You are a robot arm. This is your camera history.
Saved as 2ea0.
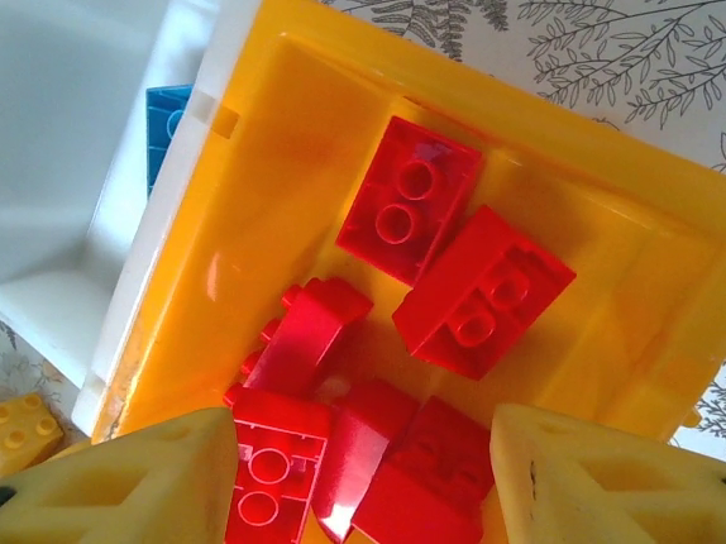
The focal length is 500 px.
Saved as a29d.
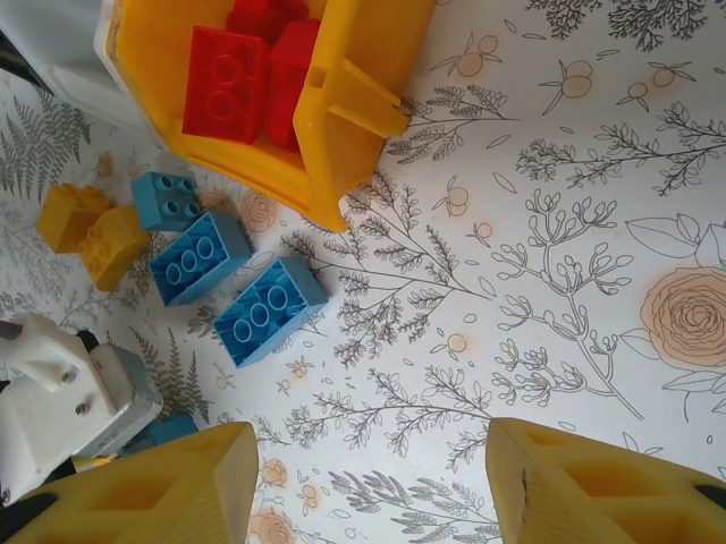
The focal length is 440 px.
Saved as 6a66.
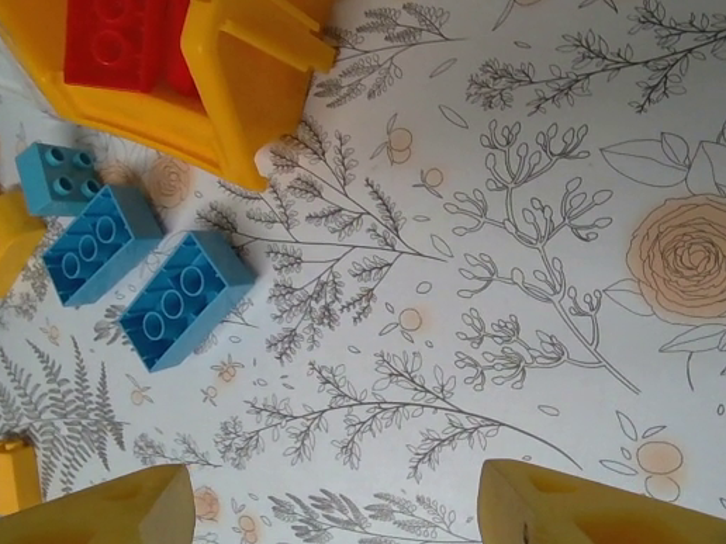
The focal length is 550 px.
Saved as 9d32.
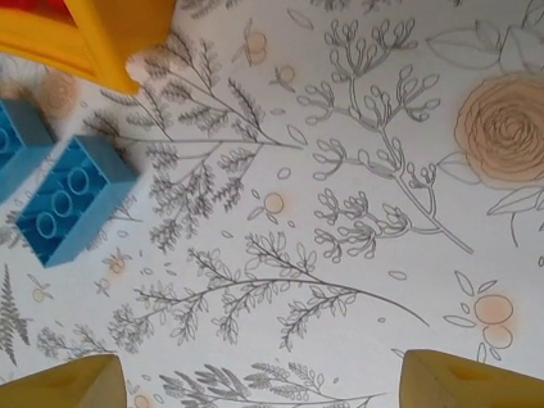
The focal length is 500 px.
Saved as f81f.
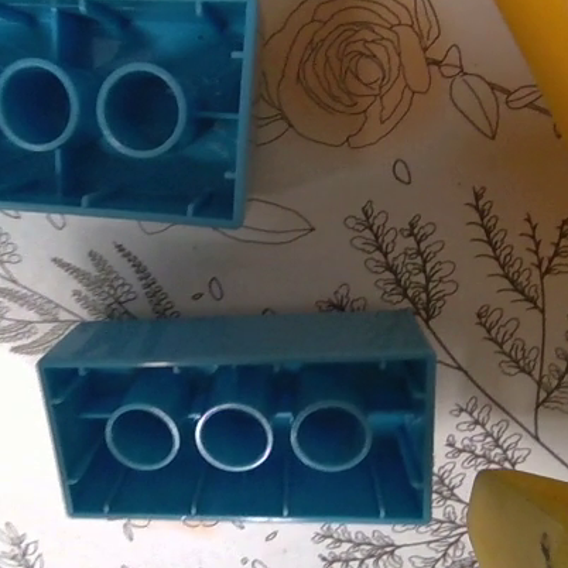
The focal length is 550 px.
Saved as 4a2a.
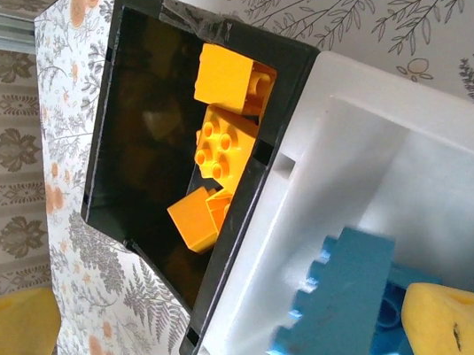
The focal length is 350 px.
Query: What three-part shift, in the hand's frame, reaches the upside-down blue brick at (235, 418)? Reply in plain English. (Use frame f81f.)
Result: Shift 0.2 cm to the right, 1.1 cm up and 0.8 cm forward.
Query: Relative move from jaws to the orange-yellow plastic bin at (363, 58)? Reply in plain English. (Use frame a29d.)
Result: Head 0.1 cm to the left, 7.4 cm up and 11.3 cm forward.
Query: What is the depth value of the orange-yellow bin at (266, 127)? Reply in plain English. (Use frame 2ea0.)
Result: About 12.7 cm from the camera.
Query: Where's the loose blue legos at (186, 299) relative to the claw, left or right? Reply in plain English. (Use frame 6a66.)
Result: Easy: left.
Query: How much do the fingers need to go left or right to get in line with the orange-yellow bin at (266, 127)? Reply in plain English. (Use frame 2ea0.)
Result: Something like 2.4 cm to the left.
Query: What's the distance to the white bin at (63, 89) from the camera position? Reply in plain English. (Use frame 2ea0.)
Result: About 19.8 cm from the camera.
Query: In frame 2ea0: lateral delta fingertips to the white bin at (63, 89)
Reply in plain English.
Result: Should be 11.9 cm to the left.
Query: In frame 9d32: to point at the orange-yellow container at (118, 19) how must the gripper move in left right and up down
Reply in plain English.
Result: 5.5 cm to the left and 4.7 cm up to line up with the orange-yellow container at (118, 19).
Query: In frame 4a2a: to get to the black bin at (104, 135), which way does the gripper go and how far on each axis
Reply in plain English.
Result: Estimate: 7.2 cm to the left, 0.5 cm up and 12.3 cm forward.
